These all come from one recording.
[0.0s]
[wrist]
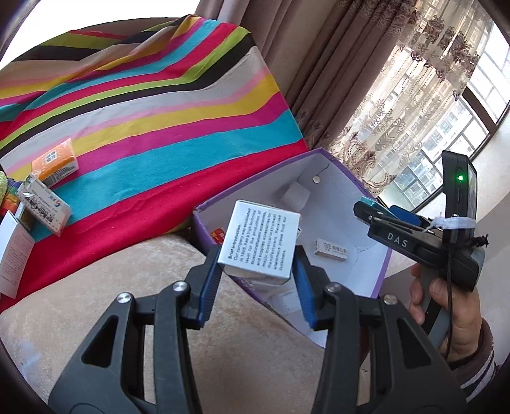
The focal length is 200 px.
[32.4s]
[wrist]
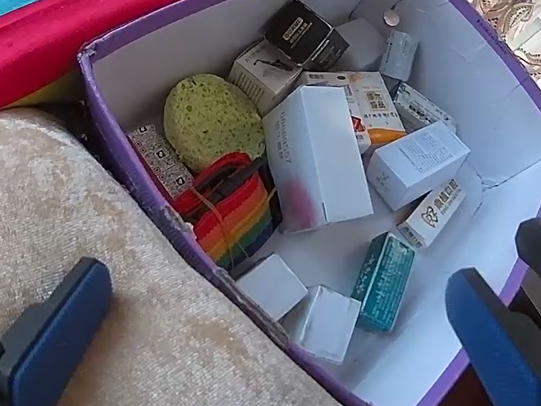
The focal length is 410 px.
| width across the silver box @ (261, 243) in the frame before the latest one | 39 mm. |
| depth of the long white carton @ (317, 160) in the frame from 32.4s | 241 mm. |
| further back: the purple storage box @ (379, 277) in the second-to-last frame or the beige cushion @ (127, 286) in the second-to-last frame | The purple storage box. |
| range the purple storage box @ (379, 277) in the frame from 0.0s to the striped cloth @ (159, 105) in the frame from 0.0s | 486 mm. |
